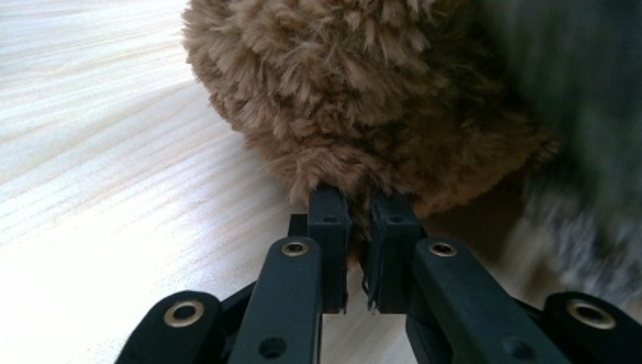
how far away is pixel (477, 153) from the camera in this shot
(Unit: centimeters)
Approx. 8.9 centimeters
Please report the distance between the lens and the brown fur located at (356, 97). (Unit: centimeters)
Approx. 8.2 centimeters
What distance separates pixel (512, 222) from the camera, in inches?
Approx. 6.1 inches
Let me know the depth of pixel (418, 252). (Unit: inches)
Approx. 2.7 inches
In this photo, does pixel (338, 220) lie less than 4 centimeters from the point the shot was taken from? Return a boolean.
False
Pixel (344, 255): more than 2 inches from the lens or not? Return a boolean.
True
